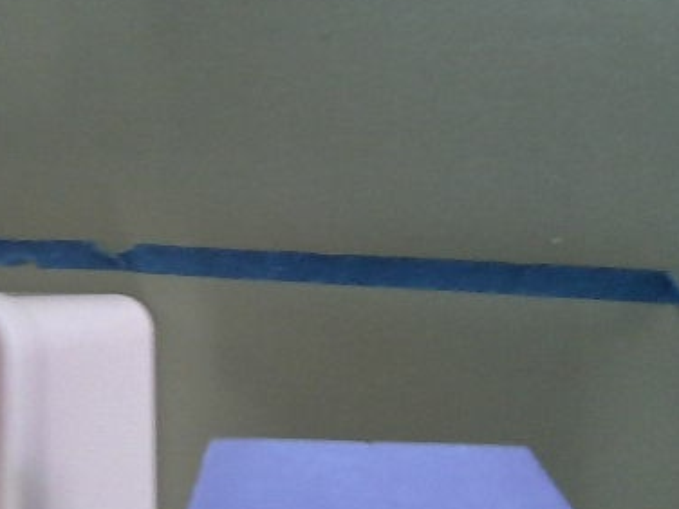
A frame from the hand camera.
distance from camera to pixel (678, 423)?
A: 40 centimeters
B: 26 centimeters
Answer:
B
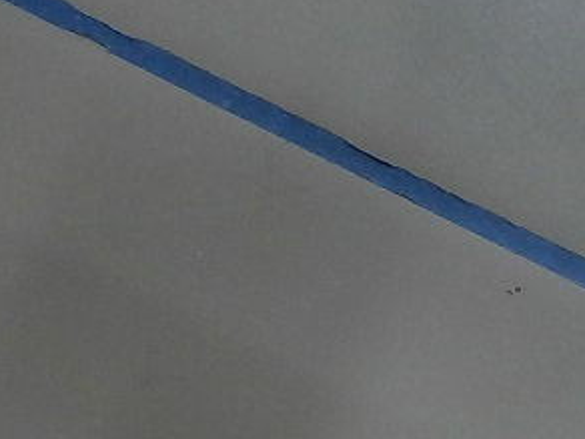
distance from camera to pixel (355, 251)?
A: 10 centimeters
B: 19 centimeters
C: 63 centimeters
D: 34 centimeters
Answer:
D
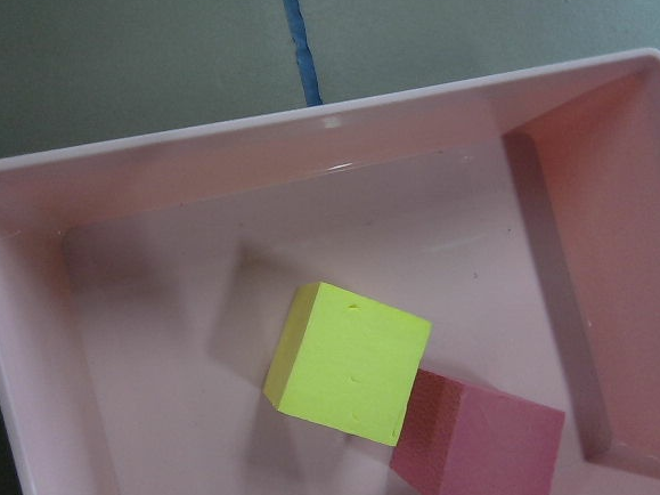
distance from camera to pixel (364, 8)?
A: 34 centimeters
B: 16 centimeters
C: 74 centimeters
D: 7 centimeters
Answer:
A
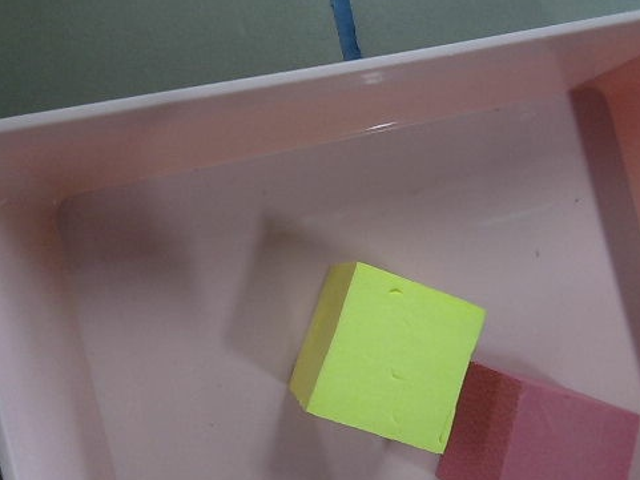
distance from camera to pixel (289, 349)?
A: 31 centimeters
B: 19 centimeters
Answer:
A
